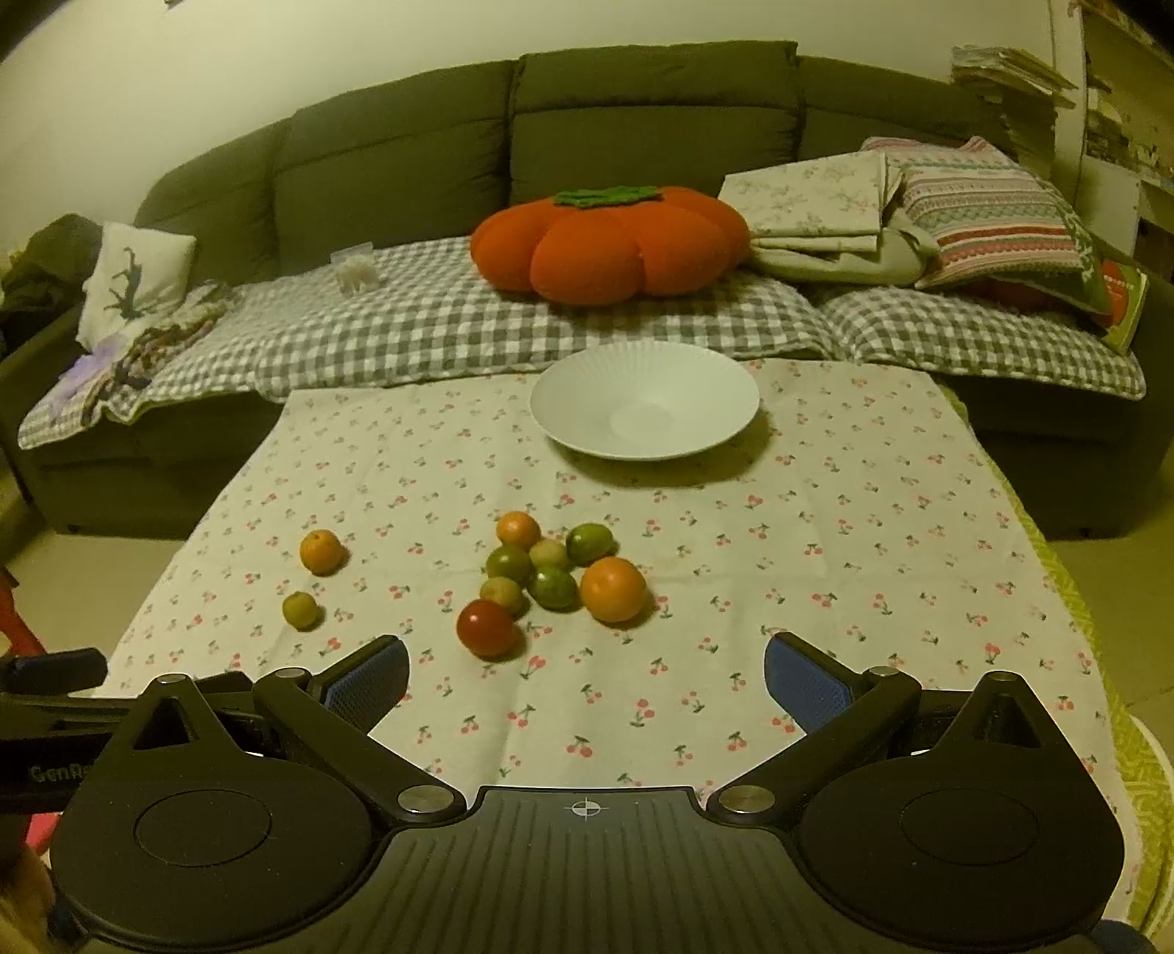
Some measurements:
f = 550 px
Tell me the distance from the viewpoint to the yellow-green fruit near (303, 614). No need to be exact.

Roughly 36 cm

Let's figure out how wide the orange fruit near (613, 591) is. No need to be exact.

Roughly 4 cm

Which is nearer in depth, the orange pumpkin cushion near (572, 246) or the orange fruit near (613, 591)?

The orange fruit

